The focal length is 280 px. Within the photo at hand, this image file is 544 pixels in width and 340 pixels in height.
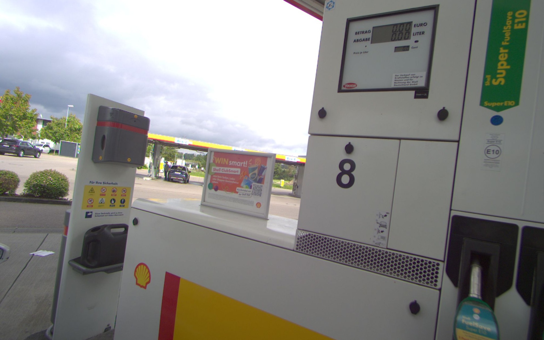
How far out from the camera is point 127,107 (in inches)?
84.7

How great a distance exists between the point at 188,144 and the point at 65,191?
1576 centimetres

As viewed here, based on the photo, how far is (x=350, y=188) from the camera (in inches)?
997

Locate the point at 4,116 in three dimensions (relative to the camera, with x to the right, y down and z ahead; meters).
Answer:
(-30.73, -6.72, 31.93)

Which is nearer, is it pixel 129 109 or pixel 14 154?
pixel 129 109

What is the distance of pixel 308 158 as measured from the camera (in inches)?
1065

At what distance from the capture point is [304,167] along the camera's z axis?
2845 centimetres

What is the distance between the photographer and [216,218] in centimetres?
903

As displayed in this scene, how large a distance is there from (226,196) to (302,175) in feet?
37.6

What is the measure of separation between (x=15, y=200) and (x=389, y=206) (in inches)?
1074

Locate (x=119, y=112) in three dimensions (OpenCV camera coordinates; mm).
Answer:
(-1145, -471, 2086)

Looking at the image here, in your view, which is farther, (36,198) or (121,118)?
(36,198)

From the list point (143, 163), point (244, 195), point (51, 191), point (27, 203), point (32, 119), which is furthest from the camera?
point (32, 119)

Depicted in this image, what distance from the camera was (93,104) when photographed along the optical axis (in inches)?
77.2

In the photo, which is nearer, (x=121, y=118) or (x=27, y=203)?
(x=121, y=118)

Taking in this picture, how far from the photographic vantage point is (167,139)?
23379 millimetres

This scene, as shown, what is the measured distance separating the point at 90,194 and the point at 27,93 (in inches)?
1272

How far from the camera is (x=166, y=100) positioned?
2.09 m

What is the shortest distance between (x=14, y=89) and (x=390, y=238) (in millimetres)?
43080

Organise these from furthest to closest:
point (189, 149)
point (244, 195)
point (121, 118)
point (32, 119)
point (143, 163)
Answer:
point (32, 119), point (189, 149), point (244, 195), point (143, 163), point (121, 118)

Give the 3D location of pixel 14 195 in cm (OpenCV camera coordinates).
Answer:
(-730, 49, 787)

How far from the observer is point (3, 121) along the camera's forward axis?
31.3 m

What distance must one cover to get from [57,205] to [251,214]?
7167 millimetres
